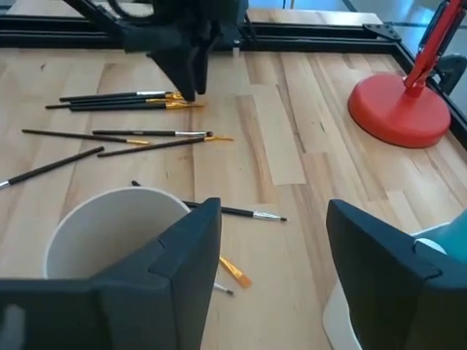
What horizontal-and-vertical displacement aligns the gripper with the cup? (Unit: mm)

left 108 millimeters, down 60 millimeters

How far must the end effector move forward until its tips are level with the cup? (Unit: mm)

roughly 91 millimeters

